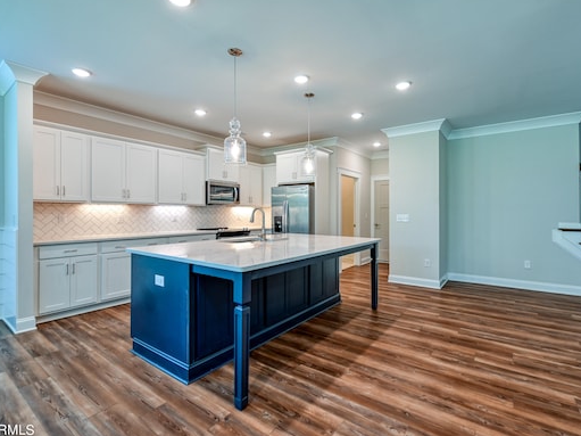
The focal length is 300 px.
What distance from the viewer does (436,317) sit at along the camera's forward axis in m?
3.59

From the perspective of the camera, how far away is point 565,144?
175 inches

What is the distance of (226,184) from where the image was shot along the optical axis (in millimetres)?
5729

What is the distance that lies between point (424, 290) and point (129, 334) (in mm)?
4081

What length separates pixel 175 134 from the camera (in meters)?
5.24

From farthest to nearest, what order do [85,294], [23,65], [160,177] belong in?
[160,177] → [85,294] → [23,65]

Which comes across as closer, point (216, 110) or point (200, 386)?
point (200, 386)

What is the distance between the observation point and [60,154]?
3687mm

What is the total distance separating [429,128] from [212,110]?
3.42m

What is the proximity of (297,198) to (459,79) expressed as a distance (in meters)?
3.19

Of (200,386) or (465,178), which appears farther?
(465,178)

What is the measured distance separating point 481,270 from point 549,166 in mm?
1940

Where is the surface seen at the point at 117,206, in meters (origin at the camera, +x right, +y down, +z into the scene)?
(-2.55, -0.18, 4.51)

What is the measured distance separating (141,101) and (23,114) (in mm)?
1249

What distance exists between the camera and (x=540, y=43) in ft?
8.25

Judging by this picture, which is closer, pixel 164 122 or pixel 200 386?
pixel 200 386

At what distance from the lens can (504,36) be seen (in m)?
2.43

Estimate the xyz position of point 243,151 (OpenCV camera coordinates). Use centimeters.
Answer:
(-48, -69, 313)

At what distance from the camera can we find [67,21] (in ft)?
7.58

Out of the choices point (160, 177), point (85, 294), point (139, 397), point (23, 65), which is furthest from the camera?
point (160, 177)

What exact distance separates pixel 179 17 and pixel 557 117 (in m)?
5.35

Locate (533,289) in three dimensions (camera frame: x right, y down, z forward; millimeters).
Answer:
(3856, 1127, 4732)

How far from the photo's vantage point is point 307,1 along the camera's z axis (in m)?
2.05
